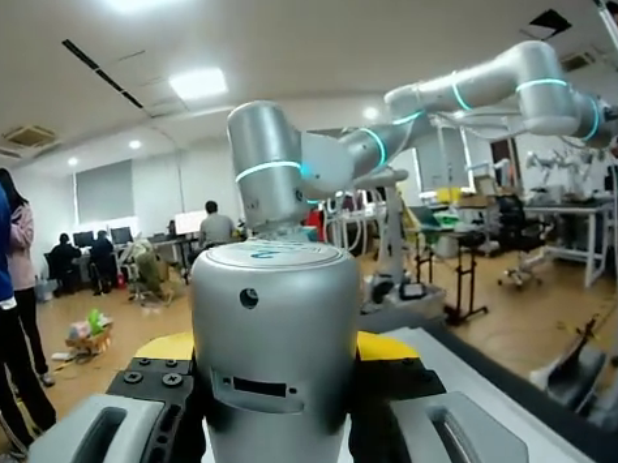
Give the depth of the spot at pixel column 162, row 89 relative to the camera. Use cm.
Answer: Approximately 257 cm.
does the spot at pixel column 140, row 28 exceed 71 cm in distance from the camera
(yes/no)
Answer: Yes.
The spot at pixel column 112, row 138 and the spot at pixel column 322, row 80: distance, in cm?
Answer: Approximately 327 cm.
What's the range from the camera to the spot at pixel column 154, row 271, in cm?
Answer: Approximately 308 cm.
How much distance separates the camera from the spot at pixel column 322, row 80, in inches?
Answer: Approximately 126 in.
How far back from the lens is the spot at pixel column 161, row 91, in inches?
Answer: Approximately 104 in.
